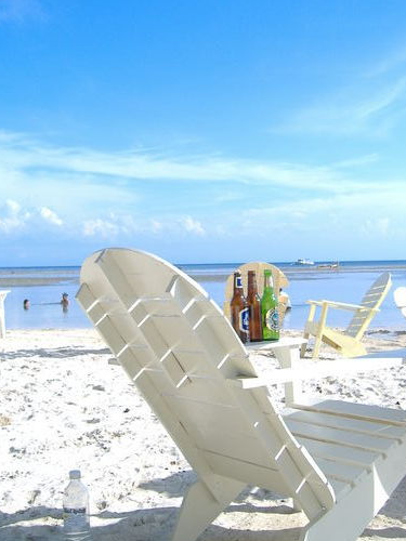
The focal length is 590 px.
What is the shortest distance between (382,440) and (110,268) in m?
1.28

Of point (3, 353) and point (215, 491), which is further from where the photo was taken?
point (3, 353)

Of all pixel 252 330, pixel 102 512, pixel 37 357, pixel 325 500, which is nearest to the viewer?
pixel 325 500

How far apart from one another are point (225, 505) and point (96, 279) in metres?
1.17

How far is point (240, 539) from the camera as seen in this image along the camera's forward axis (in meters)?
2.54

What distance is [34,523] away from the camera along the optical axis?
107 inches

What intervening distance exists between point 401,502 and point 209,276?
116 ft

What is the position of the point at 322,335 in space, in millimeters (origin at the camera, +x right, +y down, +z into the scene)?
(1345, 740, 6696)

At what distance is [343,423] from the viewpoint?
2.56m

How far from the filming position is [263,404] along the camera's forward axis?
1817mm

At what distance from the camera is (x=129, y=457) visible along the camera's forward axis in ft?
11.5

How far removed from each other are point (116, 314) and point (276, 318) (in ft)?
2.23

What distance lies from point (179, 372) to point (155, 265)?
0.45m

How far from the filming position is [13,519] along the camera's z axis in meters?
2.75

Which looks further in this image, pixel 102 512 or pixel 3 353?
pixel 3 353

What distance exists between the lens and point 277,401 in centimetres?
469

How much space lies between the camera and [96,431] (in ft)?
13.1

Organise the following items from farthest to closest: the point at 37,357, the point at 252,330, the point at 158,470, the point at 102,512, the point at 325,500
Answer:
the point at 37,357 → the point at 158,470 → the point at 102,512 → the point at 252,330 → the point at 325,500

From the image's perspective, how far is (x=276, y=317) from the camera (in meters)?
2.42

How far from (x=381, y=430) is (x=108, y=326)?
1.19 metres

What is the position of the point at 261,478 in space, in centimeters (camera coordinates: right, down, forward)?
(21, 75, 216)

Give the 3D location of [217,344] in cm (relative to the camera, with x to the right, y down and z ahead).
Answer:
(4, 22, 176)

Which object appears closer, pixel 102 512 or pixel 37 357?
pixel 102 512
